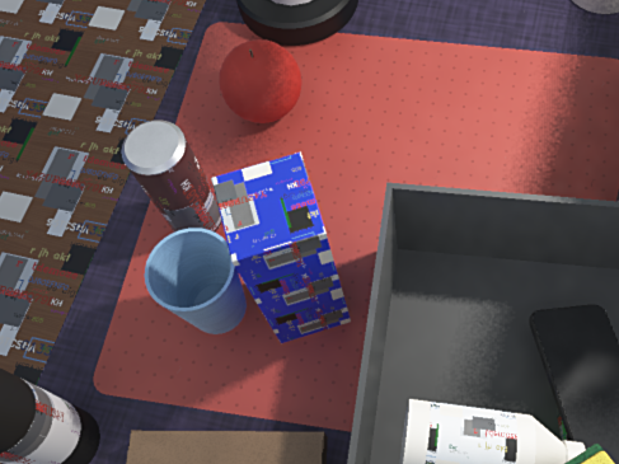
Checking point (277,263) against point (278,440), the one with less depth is point (277,263).
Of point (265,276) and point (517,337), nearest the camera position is point (265,276).
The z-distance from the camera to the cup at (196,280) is 682 mm.
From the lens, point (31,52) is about 2125 mm away.
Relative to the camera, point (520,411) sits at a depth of 604 mm.
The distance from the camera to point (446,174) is 719 mm.
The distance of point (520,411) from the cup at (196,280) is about 314 mm.
